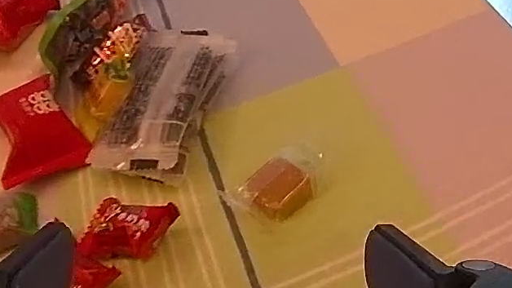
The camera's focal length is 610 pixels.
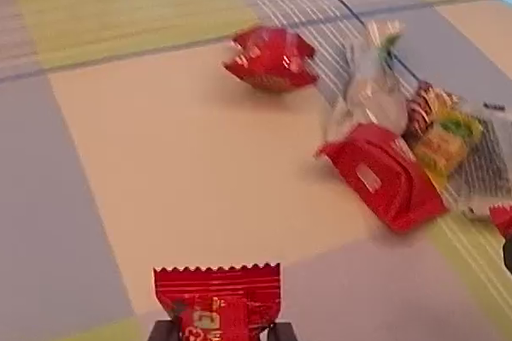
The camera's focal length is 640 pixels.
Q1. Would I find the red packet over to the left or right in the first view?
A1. Left

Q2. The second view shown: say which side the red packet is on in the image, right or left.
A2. Right

